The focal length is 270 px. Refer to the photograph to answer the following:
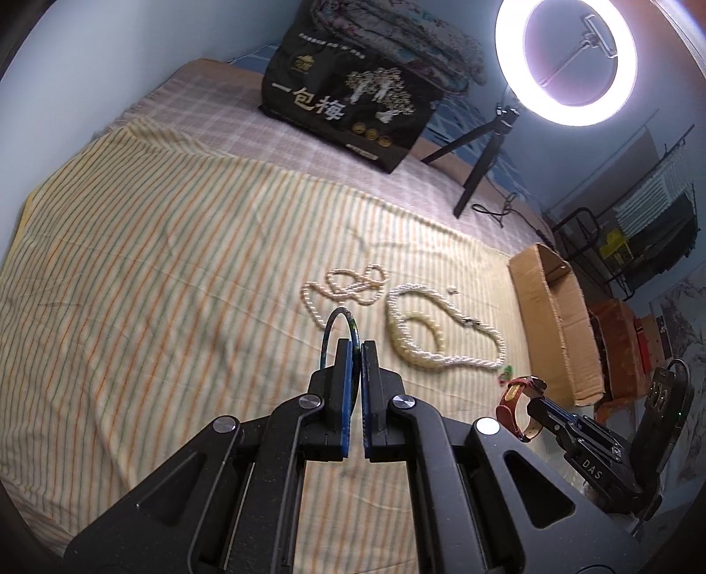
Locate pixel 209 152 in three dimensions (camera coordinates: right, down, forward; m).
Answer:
(-0.162, -0.142, 0.250)

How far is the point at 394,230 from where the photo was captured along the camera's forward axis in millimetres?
318

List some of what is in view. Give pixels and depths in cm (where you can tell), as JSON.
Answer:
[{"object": "striped bedspread", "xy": [177, 265], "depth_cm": 18.7}, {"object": "thin bangle", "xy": [339, 329]}]

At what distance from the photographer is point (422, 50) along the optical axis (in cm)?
74.3

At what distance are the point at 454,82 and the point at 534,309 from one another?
998 mm

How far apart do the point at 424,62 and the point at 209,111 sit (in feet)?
3.018

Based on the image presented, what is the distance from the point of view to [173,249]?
19.0 cm

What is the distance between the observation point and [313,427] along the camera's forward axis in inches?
2.66

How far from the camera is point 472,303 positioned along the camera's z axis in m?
0.319

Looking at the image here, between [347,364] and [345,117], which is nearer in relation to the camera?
[347,364]

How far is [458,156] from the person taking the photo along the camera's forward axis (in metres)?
0.601

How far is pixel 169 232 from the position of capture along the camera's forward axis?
19.5cm

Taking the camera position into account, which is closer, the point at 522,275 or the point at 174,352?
the point at 174,352

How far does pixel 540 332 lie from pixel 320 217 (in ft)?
1.069

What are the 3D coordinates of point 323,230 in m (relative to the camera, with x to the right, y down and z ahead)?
(-0.031, -0.049, 0.270)

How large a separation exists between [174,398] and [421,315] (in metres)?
0.232

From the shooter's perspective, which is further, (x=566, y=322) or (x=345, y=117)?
(x=566, y=322)

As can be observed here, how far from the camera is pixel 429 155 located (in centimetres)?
44.4
